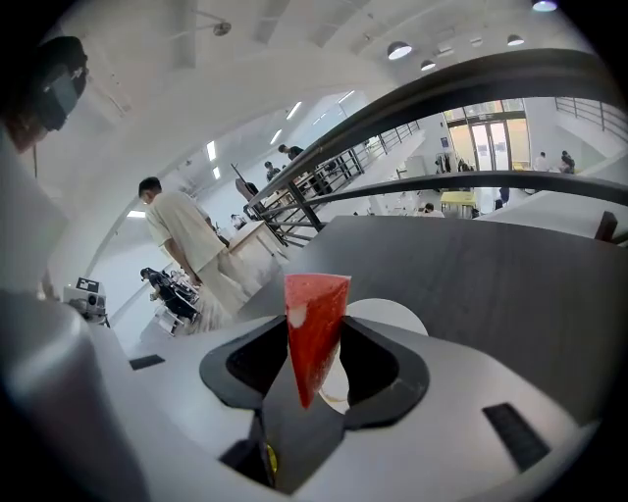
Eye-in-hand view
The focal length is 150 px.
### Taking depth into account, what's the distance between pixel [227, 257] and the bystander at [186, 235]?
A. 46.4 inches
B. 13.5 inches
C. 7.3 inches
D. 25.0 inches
B

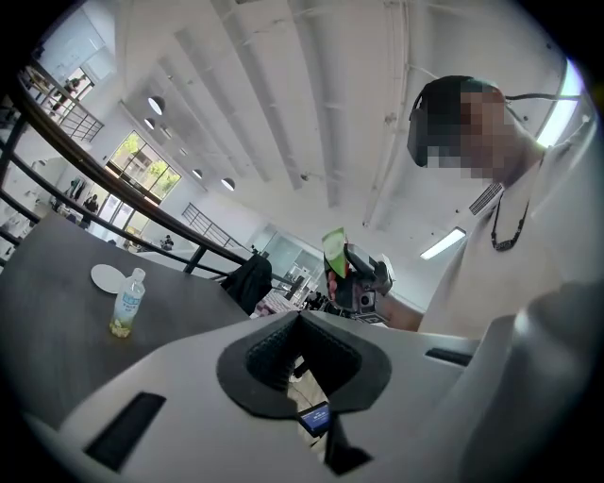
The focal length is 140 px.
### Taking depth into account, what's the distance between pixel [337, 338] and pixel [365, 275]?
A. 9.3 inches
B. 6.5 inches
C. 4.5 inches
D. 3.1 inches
A

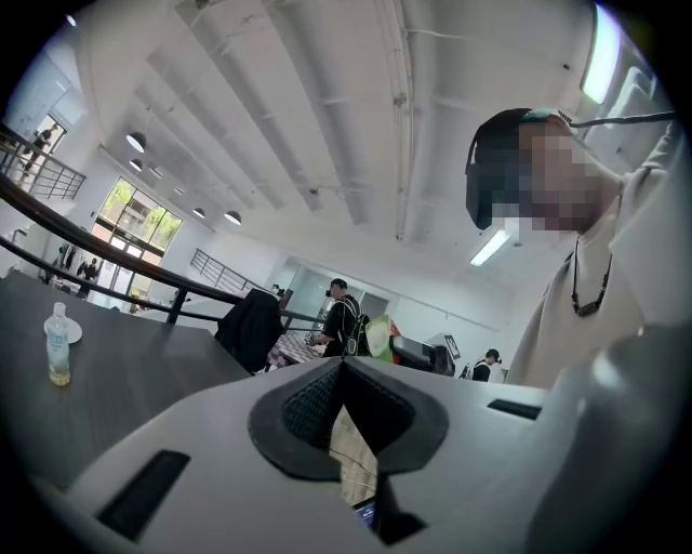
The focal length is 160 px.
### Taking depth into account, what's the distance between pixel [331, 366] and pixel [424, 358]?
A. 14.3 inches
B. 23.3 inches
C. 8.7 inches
C

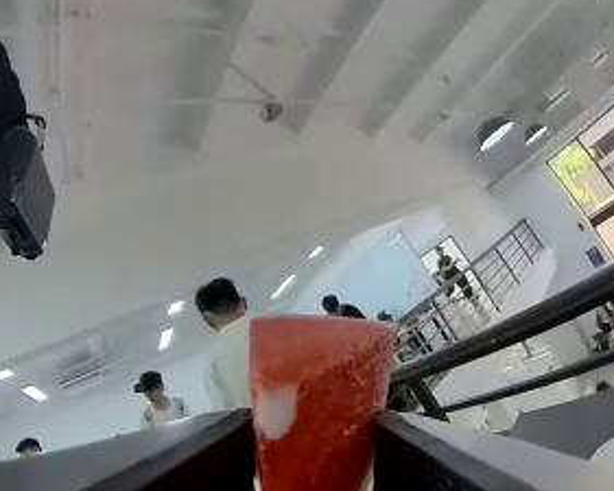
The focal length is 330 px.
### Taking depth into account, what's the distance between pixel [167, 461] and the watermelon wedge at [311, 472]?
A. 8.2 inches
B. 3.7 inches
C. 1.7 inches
C

